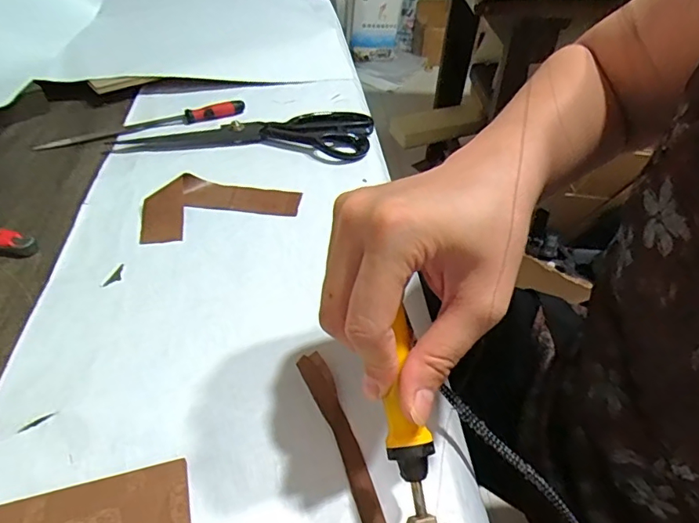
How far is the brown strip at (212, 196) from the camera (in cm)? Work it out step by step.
Opposite edges: (140, 229), (302, 194)
Real size across the line of sight: about 13.5 cm
Size in pixels = sqrt((302 - 140)^2 + (229 - 194)^2) = 166 px
Focal length: about 500 px
Depth = focal length * real size / size in pixels = 500 * 13.5 / 166 = 40.7 cm
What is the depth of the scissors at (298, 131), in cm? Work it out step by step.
Opposite edges: (111, 141), (369, 139)
Real size across the line of sight: about 25.2 cm
Size in pixels = sqrt((369 - 111)^2 + (141 - 139)^2) = 258 px
Depth = focal length * real size / size in pixels = 500 * 25.2 / 258 = 48.8 cm
